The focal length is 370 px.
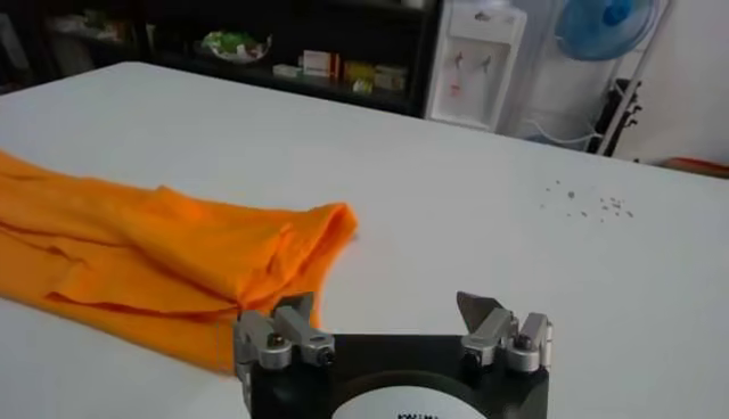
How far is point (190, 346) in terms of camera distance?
0.269 meters

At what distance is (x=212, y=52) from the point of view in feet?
6.036

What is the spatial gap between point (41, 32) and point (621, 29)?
9.355 feet

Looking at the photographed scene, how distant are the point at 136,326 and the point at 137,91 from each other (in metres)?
0.534

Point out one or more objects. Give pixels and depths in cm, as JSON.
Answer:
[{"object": "shirt", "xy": [171, 256], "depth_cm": 31.8}]

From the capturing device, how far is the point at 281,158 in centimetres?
50.3

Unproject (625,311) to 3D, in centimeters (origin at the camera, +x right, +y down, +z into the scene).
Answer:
(23.2, 9.0, 33.4)

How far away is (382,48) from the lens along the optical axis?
6.006ft

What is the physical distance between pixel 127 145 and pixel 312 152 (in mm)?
249

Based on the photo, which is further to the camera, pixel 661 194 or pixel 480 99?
pixel 480 99

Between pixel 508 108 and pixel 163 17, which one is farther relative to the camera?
pixel 163 17

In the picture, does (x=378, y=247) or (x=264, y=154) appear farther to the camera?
(x=264, y=154)

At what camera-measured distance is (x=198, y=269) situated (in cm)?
30.4

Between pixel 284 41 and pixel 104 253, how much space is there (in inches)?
74.12

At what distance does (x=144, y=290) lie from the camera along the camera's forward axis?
0.999ft

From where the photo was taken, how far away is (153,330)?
276 mm

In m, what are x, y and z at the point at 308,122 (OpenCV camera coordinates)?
(-0.099, -0.144, 0.606)

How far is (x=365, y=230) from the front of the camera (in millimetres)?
396
